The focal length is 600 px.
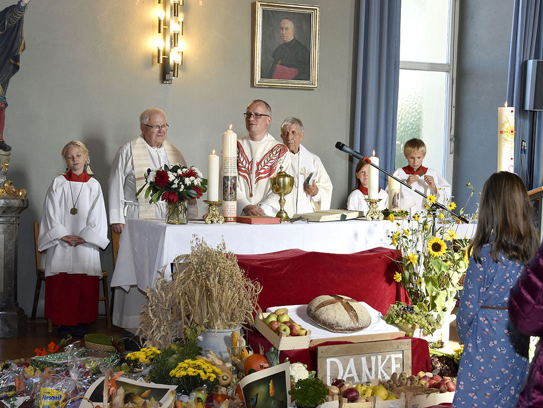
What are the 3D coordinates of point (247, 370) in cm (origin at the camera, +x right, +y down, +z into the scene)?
(-11, 77, 280)

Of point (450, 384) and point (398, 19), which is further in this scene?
point (398, 19)

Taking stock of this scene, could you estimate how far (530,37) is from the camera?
6.61m

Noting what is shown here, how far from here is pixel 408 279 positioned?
3.84m

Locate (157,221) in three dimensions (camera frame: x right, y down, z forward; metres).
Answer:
(-0.69, 0.10, 3.66)

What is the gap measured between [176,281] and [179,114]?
11.6 feet

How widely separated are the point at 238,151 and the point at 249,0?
8.69 ft

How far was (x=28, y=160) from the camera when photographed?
586 centimetres

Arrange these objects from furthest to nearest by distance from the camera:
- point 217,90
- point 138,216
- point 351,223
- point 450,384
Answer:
1. point 217,90
2. point 138,216
3. point 351,223
4. point 450,384

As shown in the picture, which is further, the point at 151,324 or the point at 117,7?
the point at 117,7

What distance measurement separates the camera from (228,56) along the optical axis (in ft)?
20.7

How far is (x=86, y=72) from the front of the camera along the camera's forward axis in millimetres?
5945

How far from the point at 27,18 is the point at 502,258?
512 centimetres

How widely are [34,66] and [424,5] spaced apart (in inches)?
176

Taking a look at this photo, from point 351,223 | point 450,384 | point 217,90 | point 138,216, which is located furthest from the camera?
point 217,90

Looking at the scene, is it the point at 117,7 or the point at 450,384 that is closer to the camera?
the point at 450,384

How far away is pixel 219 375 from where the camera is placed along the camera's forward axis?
110 inches

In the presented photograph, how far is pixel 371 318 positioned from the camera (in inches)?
128

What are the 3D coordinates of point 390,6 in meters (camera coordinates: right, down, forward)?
(1.30, -2.16, 6.59)

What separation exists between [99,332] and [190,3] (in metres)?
3.37

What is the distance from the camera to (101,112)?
601 cm

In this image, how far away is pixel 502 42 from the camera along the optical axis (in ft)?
22.7

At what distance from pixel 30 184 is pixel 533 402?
17.5 feet
